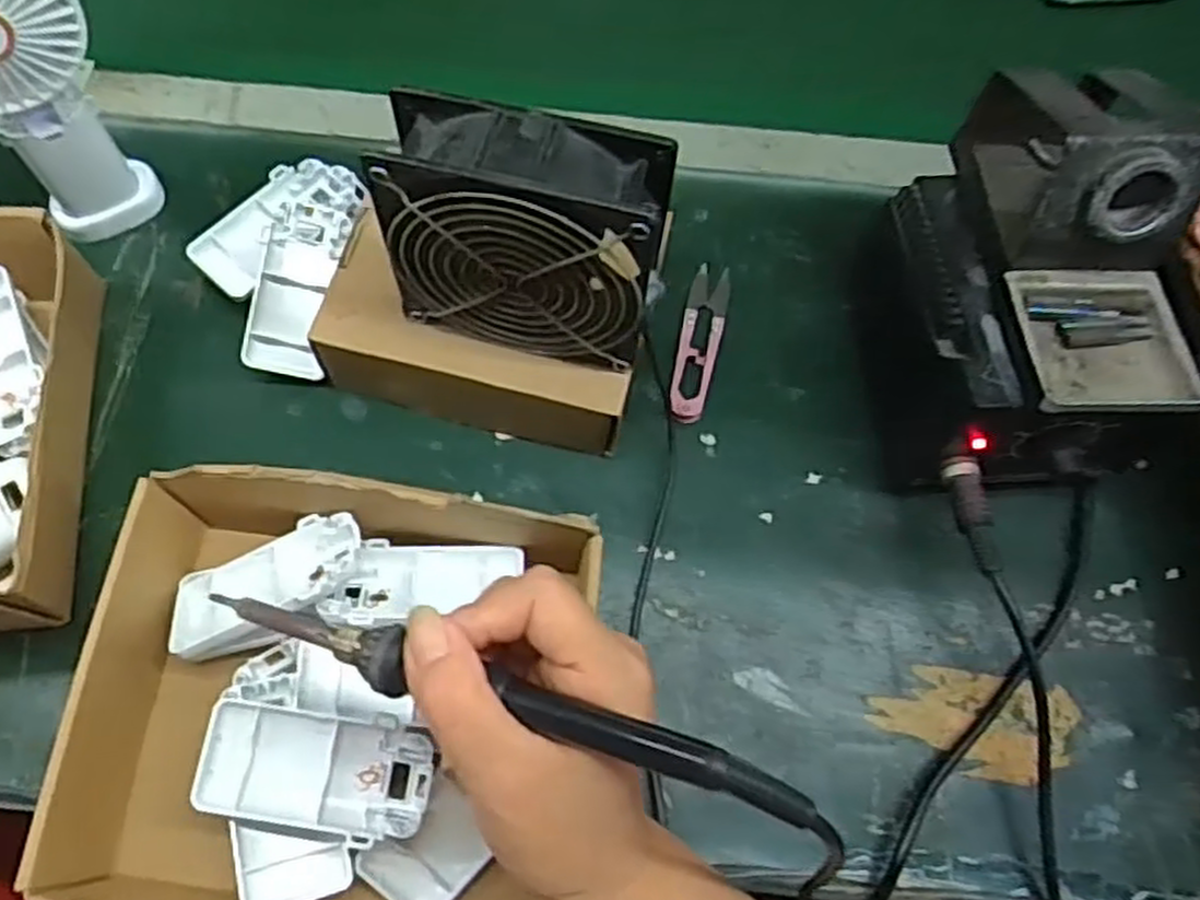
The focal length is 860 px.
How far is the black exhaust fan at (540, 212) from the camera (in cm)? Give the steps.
Endpoints: (361, 162), (667, 228)
Actual span ≈ 13.8 cm
Span in the image = √((667 − 361)² + (228 − 162)²) = 313 px
Depth = focal length × actual span ÷ span in the image = 860 × 13.8 ÷ 313 = 37.9 cm
